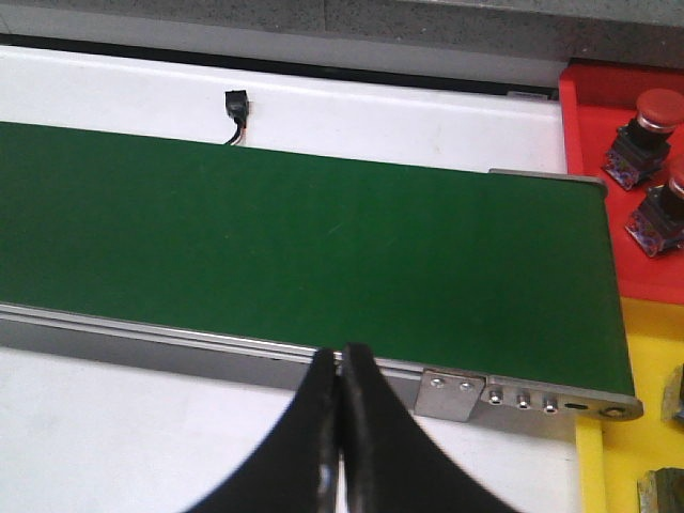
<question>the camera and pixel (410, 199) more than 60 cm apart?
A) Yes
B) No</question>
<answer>B)</answer>
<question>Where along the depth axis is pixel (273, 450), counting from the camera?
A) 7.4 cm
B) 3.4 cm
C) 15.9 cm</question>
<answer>A)</answer>
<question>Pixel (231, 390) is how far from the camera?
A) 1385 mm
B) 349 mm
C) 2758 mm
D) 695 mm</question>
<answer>B)</answer>
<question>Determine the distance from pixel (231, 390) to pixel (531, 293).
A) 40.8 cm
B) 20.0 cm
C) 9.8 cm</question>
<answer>B)</answer>
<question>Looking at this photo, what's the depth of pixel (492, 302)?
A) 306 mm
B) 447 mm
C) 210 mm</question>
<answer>A)</answer>
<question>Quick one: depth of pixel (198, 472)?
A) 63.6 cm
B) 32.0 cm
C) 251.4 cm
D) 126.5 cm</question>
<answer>B)</answer>
